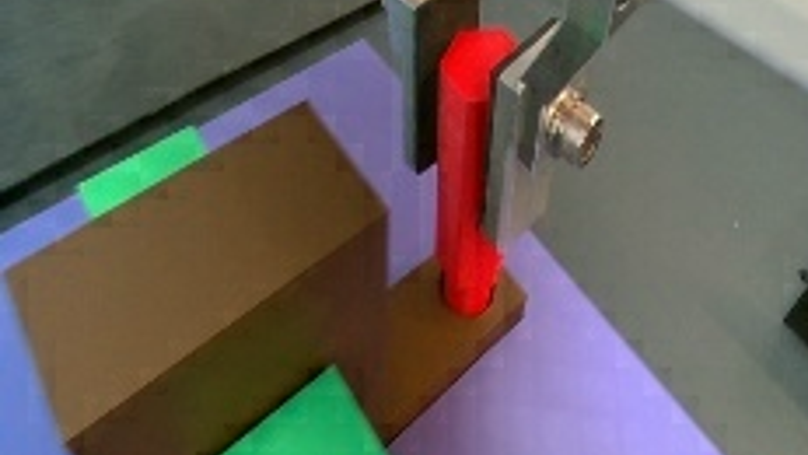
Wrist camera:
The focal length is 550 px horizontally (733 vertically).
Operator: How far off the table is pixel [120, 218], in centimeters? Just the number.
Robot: 12.9
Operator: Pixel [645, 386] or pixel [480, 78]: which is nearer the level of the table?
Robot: pixel [645, 386]
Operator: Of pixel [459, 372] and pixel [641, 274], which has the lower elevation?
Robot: pixel [641, 274]
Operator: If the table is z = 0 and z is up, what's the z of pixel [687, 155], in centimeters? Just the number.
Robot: 0.0
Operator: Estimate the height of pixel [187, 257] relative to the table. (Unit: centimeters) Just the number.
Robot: 13.0
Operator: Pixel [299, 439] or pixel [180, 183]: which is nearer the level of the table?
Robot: pixel [299, 439]
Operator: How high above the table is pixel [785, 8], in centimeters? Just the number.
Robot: 18.0
